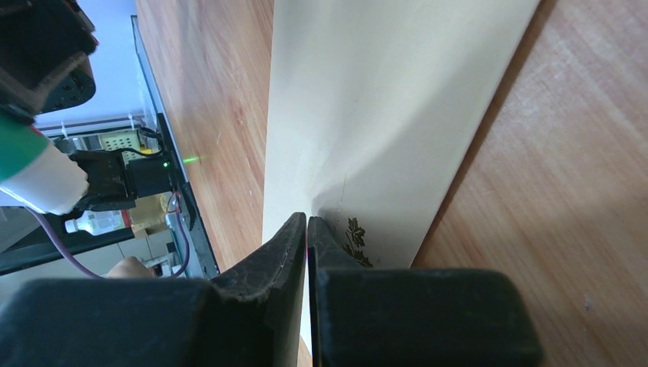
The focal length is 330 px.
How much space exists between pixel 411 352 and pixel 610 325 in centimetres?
6.1

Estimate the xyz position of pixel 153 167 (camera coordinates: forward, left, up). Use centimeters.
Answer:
(50.6, 25.9, 2.3)

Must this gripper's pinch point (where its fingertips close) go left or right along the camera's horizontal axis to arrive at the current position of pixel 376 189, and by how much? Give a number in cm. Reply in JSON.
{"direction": "right", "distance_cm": 2.5}

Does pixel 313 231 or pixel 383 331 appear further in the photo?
pixel 313 231

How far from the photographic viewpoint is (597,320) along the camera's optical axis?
6.5 centimetres

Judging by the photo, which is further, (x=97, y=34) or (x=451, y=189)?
(x=97, y=34)

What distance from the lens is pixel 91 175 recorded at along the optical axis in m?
0.443

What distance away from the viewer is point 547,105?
6.4 centimetres

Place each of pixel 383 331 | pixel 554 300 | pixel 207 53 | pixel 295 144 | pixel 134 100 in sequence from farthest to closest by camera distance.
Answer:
pixel 134 100 > pixel 207 53 > pixel 295 144 > pixel 554 300 > pixel 383 331

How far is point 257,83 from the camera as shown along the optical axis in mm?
183

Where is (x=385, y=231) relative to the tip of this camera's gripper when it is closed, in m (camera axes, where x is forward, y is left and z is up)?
(-0.036, -0.028, 0.001)

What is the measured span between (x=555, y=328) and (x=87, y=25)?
20.5 cm

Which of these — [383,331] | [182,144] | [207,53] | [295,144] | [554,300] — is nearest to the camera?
[383,331]

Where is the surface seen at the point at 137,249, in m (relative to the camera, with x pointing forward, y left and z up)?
(3.954, 2.231, -0.824)

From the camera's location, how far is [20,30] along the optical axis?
128mm

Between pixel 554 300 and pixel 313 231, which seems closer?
pixel 554 300

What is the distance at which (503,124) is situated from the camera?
72mm

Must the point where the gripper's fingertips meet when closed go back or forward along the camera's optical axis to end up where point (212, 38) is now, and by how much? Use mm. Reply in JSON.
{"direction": "forward", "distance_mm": 82}

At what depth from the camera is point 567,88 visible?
0.197 feet

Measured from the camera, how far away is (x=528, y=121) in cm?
6.7

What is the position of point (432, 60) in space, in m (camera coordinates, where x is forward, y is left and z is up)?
(0.083, -0.028, 0.031)

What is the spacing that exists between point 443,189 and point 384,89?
0.114 feet

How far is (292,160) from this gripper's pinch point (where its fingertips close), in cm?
3.3

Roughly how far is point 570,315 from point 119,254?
4.764 m

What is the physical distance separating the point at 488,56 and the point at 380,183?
51 millimetres

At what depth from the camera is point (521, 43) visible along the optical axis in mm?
65

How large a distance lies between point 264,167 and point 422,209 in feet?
0.408
